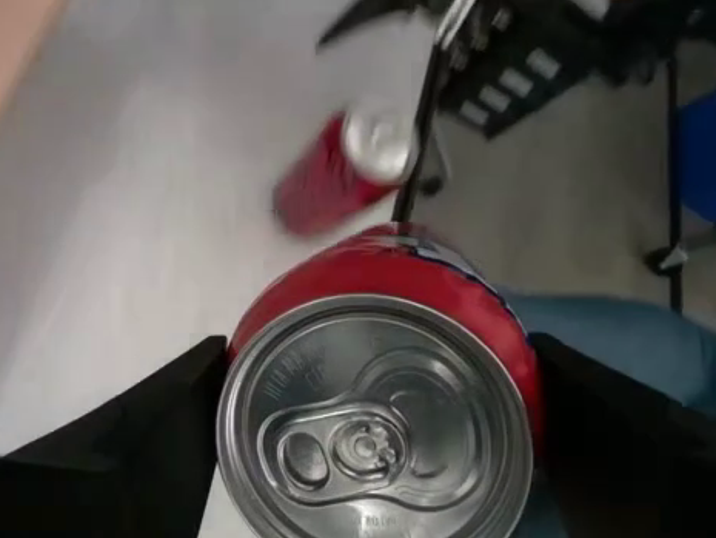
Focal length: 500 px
Q: how far between pixel <293, 293> and pixel <398, 301>
(in millimetres)
A: It comes to 19 millimetres.
Q: Where along the depth axis is pixel <685, 99>, counting from the camera? (in millimetres)
A: Estimated at 2500 millimetres.
Q: Please estimate how far pixel <264, 145> lies from pixel <467, 108>. (in millimetres)
A: Close to 454 millimetres.
